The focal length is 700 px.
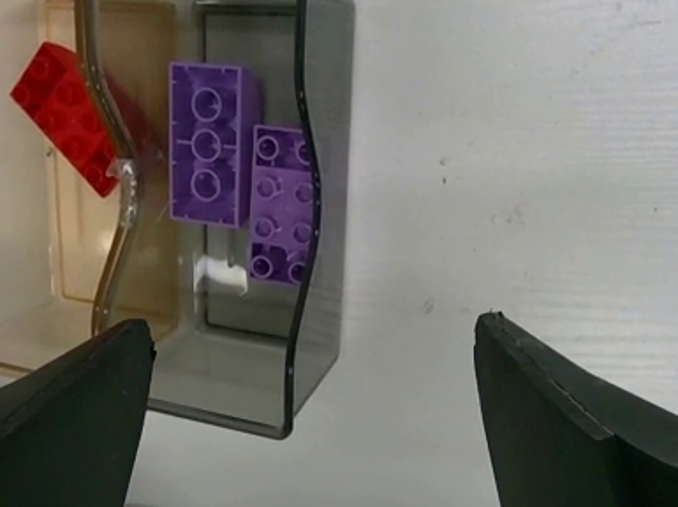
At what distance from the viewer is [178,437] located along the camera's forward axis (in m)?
0.346

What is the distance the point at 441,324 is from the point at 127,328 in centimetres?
17.3

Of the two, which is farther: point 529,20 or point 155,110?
point 155,110

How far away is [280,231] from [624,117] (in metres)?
0.133

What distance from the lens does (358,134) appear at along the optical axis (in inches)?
10.96

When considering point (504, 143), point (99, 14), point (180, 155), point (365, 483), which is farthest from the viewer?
point (365, 483)

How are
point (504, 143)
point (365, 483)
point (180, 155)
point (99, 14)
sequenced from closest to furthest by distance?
point (99, 14) → point (504, 143) → point (180, 155) → point (365, 483)

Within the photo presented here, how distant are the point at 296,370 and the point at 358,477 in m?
0.099

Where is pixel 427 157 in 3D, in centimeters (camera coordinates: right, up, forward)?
(3.4, 3.7, 27.1)

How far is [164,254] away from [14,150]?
3.48 inches

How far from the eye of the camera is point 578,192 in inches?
10.08

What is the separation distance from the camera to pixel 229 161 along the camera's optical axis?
0.924 feet

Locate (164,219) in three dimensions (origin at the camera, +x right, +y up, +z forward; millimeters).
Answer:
(-74, 15, 293)

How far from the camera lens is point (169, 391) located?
0.896 feet

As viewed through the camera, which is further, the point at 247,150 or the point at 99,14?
the point at 247,150

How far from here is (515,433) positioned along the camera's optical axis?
11.6 centimetres

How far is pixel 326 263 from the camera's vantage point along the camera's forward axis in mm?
283

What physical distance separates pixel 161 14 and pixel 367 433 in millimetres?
196

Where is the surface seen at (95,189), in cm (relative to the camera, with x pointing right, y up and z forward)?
(-10.5, 2.8, 29.9)

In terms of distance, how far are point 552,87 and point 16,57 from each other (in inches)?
9.17

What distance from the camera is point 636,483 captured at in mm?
70

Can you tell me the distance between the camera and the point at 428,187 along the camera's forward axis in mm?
274

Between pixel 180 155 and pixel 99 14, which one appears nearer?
pixel 99 14
